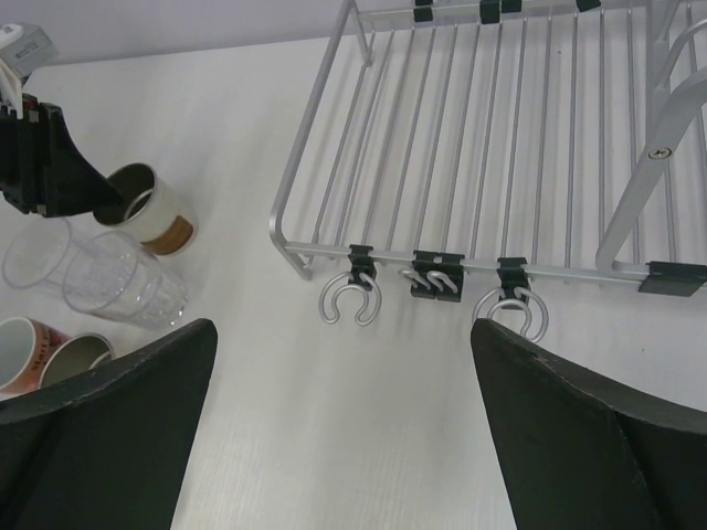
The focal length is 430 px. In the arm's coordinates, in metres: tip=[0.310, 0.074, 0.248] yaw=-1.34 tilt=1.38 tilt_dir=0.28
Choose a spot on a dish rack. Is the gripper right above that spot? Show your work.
Dish rack: pixel (494, 137)
Where the gripper would land: (424, 427)
Error right in the picture ~ 0.096 m
Error up in the picture ~ 0.279 m
Picture right, in the arm's axes = (cos(yaw), sin(yaw)) = (cos(-1.34), sin(-1.34)) = (0.229, -0.973)
Picture up, in the arm's axes = (-sin(yaw), cos(yaw)) = (0.973, 0.229)
Move = error right * picture right + error up * picture up = 0.096 * (0.229, -0.973) + 0.279 * (0.973, 0.229) = (0.293, -0.030) m
New position = tip + move = (0.310, 0.074) + (0.293, -0.030) = (0.603, 0.044) m
Distance to move = sqrt(0.293**2 + (-0.030)**2) = 0.295 m
Lined up (within 0.02 m)? 0.295 >= 0.02, so no
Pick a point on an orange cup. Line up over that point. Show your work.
Orange cup: pixel (30, 342)
Where the gripper would land: (424, 427)
Error right in the picture ~ -0.361 m
Error up in the picture ~ 0.081 m
Picture right, in the arm's axes = (cos(yaw), sin(yaw)) = (cos(-1.34), sin(-1.34)) = (0.229, -0.973)
Picture up, in the arm's axes = (-sin(yaw), cos(yaw)) = (0.973, 0.229)
Move = error right * picture right + error up * picture up = -0.361 * (0.229, -0.973) + 0.081 * (0.973, 0.229) = (-0.004, 0.370) m
New position = tip + move = (0.310, 0.074) + (-0.004, 0.370) = (0.306, 0.444) m
Distance to move = sqrt((-0.004)**2 + 0.370**2) = 0.370 m
Lined up before the move (within 0.02 m)? 0.370 >= 0.02, so no
